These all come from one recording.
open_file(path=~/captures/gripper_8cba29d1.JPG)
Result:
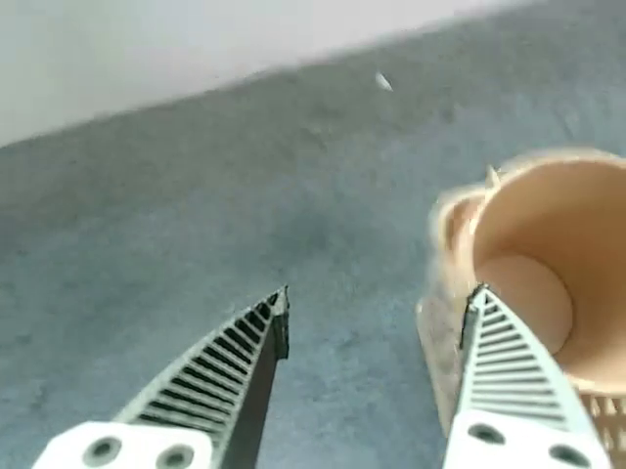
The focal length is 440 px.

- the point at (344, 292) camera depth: 12.8 inches
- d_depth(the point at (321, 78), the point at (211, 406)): 12.5 inches
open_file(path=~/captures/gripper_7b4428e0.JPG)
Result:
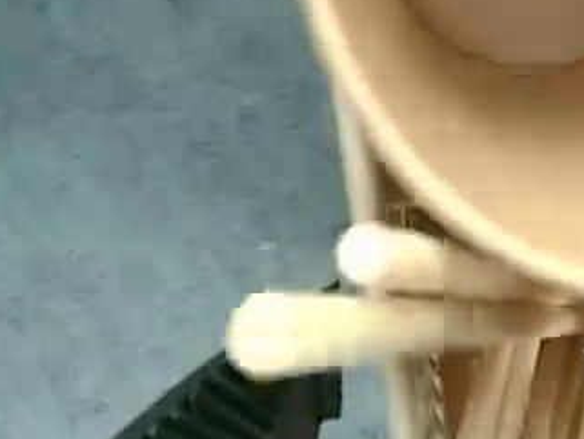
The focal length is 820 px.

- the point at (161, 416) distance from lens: 4.0 inches
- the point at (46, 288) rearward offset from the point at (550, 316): 6.5 inches
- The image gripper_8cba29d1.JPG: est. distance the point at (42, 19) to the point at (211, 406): 15.1 inches
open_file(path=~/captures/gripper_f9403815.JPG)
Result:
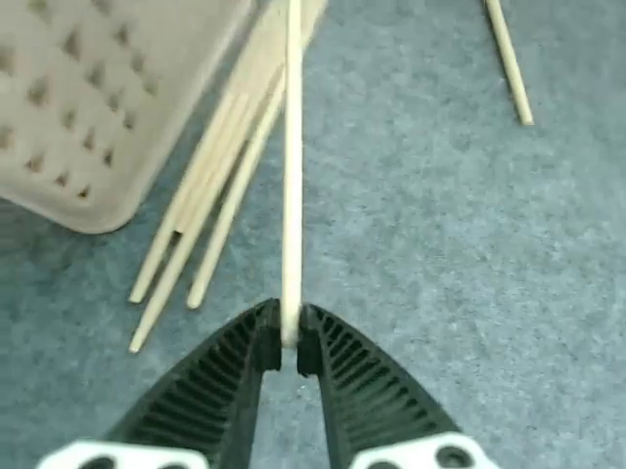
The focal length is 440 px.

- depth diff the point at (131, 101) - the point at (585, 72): -2.2 inches
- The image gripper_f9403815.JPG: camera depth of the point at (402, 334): 7.4 inches
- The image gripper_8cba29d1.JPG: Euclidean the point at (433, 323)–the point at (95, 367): 10.1 inches
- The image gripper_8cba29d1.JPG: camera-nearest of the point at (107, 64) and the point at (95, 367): the point at (95, 367)
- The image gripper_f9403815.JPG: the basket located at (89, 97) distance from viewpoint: 5.9 inches
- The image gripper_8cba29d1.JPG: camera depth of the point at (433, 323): 11.7 inches
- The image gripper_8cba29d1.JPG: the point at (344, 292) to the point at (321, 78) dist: 7.9 inches
